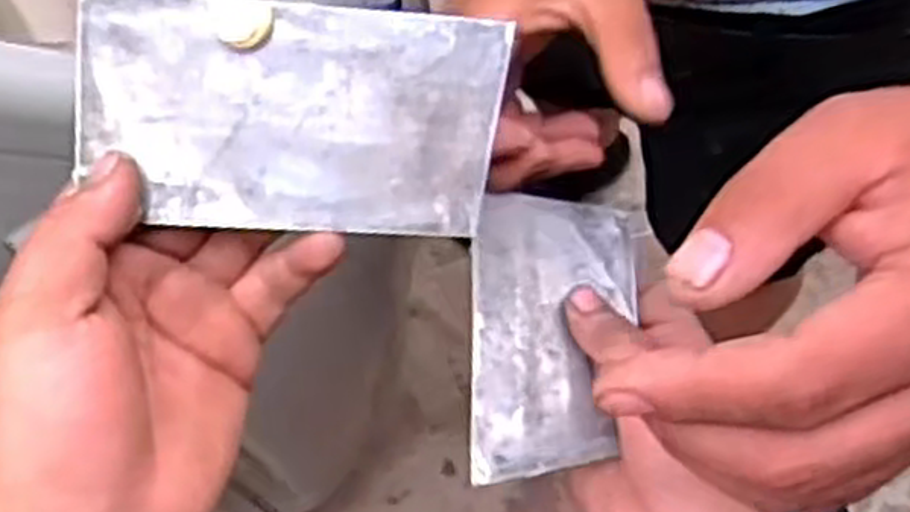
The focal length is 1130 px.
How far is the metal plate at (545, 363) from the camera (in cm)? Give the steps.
Edges: (554, 200), (554, 474)
Real span ~ 11.5 cm
Span in the image = 474 - 200 = 274 px
Depth = focal length * real span / span in the image = 1130 * 11.5 / 274 = 47.4 cm
